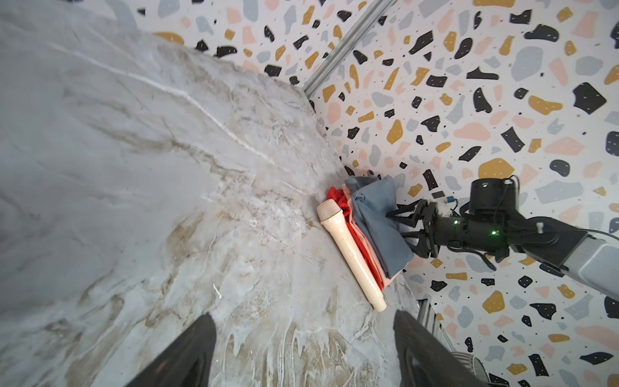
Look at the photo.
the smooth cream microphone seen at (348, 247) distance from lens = 0.428 meters
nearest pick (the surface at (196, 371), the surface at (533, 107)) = The surface at (196, 371)
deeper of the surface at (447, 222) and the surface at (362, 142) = The surface at (362, 142)
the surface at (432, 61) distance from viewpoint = 0.556 meters
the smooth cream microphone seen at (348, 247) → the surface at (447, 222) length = 0.205 meters
